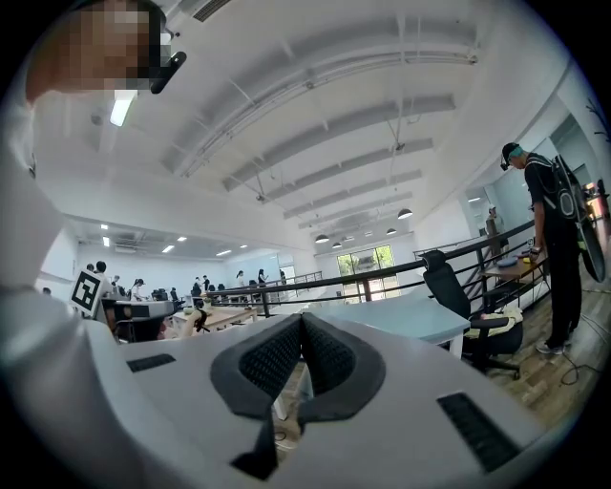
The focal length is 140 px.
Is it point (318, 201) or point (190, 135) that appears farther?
point (318, 201)

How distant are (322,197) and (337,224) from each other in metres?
1.840

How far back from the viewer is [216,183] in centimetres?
332.5

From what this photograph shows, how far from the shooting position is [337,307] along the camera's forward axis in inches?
52.99

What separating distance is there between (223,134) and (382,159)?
12.543 feet

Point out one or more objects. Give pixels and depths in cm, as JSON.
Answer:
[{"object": "table", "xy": [402, 316], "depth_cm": 75.5}]

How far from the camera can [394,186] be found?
477.0cm

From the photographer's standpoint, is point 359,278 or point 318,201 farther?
point 318,201

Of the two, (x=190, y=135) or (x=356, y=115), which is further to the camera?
(x=356, y=115)

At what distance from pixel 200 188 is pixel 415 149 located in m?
5.796

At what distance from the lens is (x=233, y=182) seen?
345.1cm

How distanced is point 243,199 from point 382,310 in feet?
14.922

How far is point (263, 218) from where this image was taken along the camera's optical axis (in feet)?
16.587

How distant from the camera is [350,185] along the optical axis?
16.076 feet

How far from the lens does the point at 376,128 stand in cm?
249.9

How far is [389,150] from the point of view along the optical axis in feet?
10.589

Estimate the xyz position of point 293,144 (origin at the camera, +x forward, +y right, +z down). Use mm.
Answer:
(2701, -207, -2052)

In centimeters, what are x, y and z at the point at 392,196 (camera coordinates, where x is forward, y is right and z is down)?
(550.2, 387.8, -197.4)
